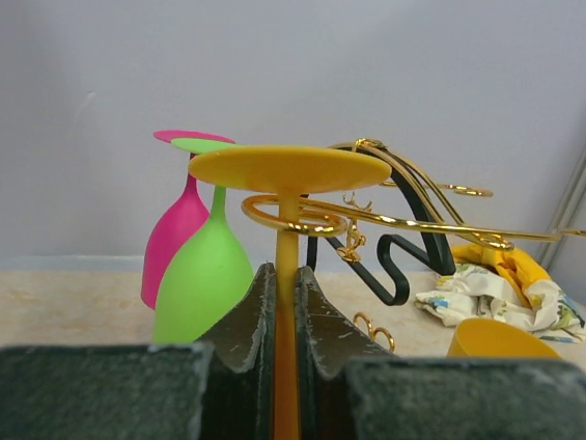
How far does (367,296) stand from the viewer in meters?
0.682

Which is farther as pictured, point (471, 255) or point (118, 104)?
point (471, 255)

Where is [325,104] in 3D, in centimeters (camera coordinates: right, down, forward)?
(5.1, -18.5, 65.1)

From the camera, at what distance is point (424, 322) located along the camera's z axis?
635 mm

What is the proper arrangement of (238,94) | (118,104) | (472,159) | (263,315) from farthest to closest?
(472,159), (238,94), (118,104), (263,315)

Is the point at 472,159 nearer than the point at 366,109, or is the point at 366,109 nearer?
the point at 366,109

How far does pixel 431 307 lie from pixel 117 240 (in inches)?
19.92

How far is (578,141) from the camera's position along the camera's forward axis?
847 mm

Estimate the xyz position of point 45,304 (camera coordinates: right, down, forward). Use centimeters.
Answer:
(-32.1, 10.9, 51.2)

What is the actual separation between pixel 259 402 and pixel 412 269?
2.670 ft

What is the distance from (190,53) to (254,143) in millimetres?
160

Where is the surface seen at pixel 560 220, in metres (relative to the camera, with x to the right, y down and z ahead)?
(0.589, 0.001, 0.895)

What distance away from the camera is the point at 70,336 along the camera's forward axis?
0.467 meters

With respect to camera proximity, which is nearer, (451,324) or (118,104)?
(118,104)

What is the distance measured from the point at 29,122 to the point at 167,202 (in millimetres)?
214

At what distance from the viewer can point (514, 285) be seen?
676mm

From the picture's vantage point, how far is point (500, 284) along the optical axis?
2.165 ft

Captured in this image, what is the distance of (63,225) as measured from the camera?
0.601 m

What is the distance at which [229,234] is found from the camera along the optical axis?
1.013 ft

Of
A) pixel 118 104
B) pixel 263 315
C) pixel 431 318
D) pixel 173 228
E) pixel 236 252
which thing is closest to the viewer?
pixel 263 315

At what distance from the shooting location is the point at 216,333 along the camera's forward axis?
0.085m

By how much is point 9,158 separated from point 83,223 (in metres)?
0.131

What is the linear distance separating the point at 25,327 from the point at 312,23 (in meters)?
0.556
